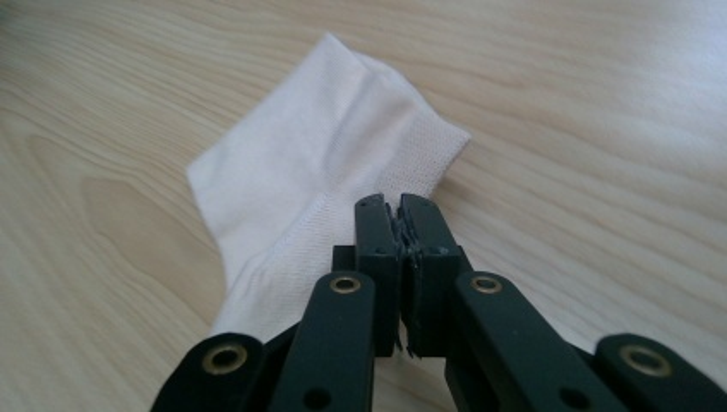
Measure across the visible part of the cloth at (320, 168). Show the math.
Actual span ≈ 10.0 cm
Edge pixels: (223, 263), (409, 82)
Span in the image = √((409 − 223)² + (263 − 82)²) = 260 px
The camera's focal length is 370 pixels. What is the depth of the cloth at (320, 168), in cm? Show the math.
Distance = focal length × actual span / span in the image = 370 × 10.0 / 260 = 14.2 cm
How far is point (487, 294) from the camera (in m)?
0.067
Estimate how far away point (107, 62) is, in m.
0.219
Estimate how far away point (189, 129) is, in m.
0.173
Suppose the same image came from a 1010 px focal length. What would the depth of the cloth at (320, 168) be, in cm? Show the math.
Distance = focal length × actual span / span in the image = 1010 × 10.0 / 260 = 38.8 cm
